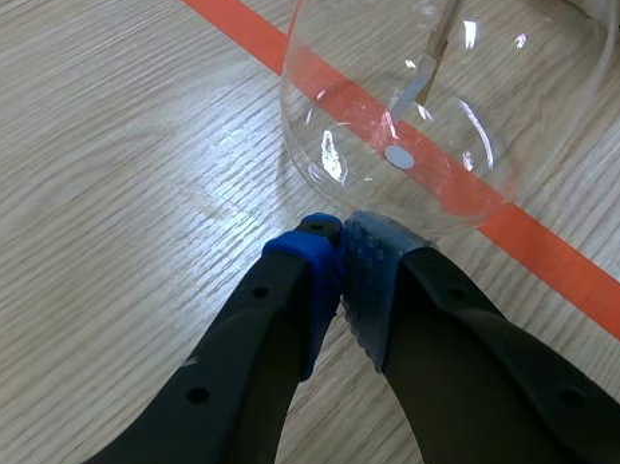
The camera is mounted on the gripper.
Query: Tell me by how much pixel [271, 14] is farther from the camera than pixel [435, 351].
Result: By about 5.1 in.
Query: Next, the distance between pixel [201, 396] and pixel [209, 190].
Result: About 4.5 in, straight-line.
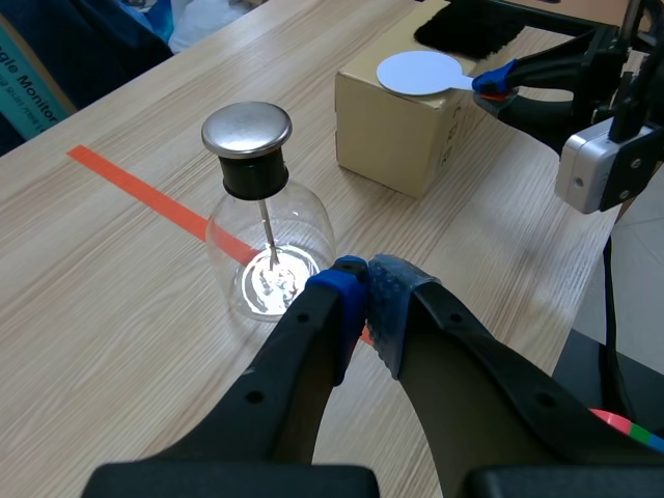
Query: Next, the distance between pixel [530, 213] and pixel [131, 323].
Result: About 14.2 in, straight-line.
